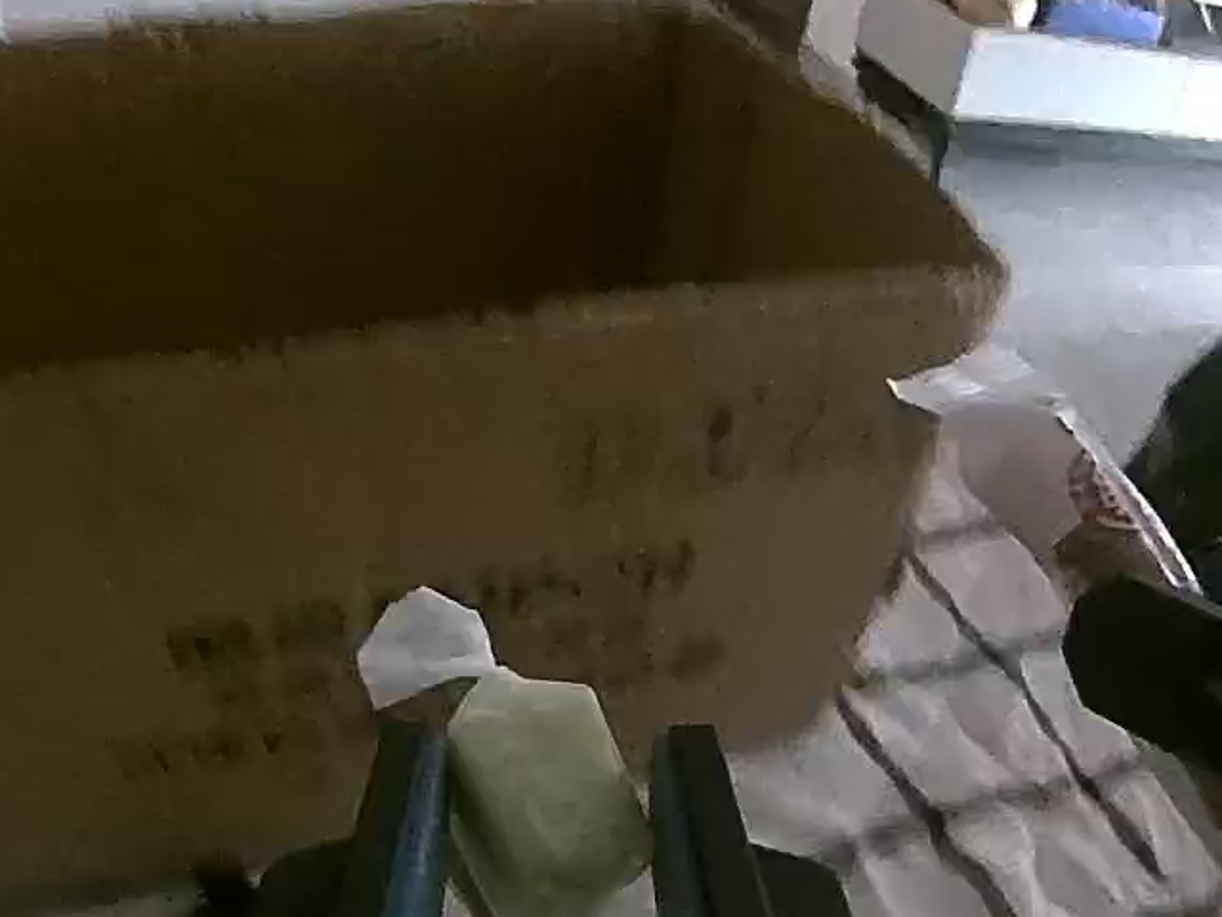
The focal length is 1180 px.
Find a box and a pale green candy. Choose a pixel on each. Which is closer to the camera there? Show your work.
Box: at (610, 392), depth ≈ 19.2 cm
Pale green candy: at (545, 805), depth ≈ 11.7 cm
Compare the depths: 11.7 < 19.2
Closer to the camera: pale green candy
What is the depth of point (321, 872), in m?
0.101
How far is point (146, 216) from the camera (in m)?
0.290
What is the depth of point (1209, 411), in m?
0.432
